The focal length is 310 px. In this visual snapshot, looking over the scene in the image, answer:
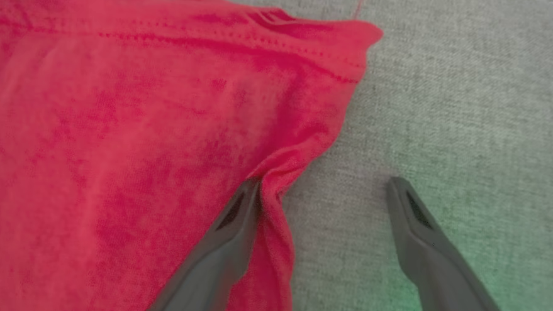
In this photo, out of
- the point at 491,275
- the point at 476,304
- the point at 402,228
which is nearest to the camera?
the point at 476,304

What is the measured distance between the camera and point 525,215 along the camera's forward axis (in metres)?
0.111

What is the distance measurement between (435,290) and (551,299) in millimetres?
81

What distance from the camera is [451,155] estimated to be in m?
0.117

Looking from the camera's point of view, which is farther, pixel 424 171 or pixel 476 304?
pixel 424 171

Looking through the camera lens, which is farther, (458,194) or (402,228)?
(458,194)

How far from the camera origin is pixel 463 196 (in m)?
0.115

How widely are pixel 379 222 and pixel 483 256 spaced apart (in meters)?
0.042

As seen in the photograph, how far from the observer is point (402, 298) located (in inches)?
4.40

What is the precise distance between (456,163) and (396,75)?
43 mm

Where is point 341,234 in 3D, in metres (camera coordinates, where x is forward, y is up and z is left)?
(0.119, -0.030, -0.025)

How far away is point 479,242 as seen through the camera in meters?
0.112

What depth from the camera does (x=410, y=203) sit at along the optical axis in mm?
86

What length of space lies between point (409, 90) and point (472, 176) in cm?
4.3

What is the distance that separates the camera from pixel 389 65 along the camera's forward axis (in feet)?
0.406

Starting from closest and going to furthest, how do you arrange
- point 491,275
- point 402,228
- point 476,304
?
point 476,304
point 402,228
point 491,275

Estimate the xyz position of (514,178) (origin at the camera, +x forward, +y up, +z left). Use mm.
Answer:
(113, -10, -95)

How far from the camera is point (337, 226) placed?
0.119 metres

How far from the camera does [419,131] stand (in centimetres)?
12.0

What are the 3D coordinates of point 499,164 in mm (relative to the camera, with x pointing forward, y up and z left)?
(115, -4, -89)

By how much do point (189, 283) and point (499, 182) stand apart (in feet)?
0.382
